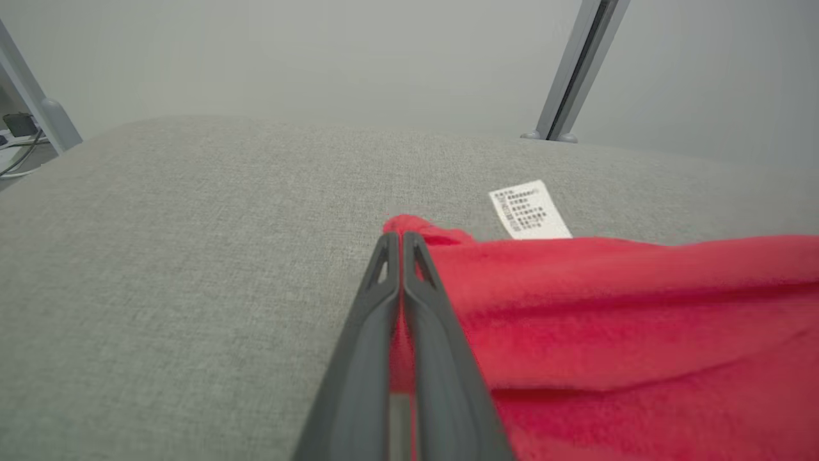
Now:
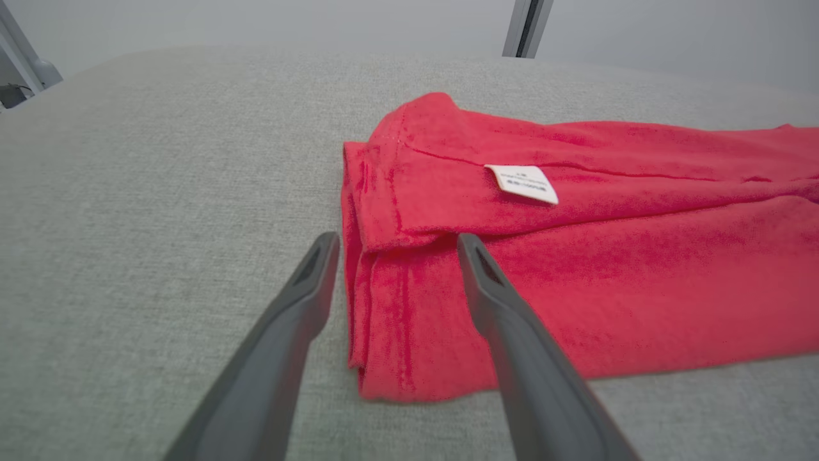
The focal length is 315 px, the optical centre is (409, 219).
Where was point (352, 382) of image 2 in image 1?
out of view
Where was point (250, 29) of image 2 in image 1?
[273, 81]
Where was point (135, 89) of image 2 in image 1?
[130, 203]
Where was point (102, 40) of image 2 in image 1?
[116, 82]
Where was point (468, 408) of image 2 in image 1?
out of view
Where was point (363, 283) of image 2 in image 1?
out of view
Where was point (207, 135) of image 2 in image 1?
[212, 317]
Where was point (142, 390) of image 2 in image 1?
out of view
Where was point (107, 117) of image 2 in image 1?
[86, 258]
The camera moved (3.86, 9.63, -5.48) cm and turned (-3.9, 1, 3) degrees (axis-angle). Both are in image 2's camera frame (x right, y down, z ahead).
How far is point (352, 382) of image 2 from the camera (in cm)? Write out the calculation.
In image 1: out of view, so can't triangulate
Estimated depth ≈ 11.0 cm
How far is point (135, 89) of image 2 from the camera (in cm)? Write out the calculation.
In image 1: (130, 203)
Lens distortion: too large to triangulate
Estimated depth ≈ 26.0 cm
